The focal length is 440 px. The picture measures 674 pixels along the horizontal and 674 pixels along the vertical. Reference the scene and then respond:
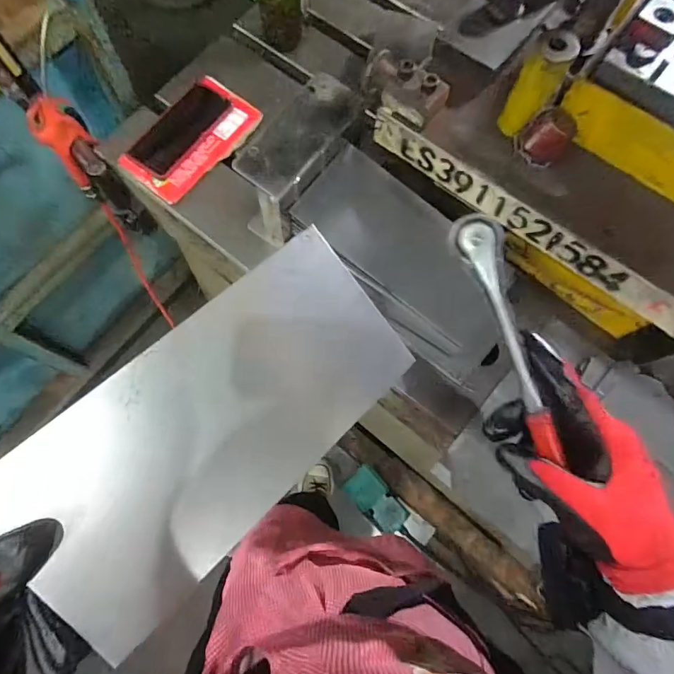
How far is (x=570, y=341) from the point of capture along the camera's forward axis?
588 millimetres

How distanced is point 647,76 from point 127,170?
0.624m

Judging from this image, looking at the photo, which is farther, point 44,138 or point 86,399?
point 44,138

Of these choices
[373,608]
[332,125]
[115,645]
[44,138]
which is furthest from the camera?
[44,138]

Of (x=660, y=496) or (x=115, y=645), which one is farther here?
(x=660, y=496)

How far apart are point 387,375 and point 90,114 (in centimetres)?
95.8

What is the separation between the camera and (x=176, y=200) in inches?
25.29

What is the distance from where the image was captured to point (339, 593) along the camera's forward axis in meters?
0.402

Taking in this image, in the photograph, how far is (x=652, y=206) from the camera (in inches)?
20.45

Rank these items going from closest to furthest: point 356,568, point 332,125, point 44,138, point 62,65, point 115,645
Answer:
point 115,645
point 356,568
point 332,125
point 44,138
point 62,65

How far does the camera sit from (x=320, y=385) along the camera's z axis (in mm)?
285

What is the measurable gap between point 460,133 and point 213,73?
448mm

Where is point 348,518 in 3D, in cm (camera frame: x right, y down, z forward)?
(3.0, 51.8, 124.0)

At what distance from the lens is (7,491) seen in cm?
21.2

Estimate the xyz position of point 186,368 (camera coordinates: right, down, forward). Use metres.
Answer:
(-0.089, 0.019, 0.254)

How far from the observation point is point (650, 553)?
0.904 ft

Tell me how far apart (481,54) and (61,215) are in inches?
38.18

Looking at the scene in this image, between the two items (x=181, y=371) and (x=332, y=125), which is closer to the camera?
(x=181, y=371)

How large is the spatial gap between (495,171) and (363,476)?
91.3cm

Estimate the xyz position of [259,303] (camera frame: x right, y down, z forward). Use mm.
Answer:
(-48, -20, 271)

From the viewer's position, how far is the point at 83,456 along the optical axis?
229 millimetres

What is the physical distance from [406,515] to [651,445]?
781mm

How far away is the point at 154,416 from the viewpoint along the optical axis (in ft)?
0.807
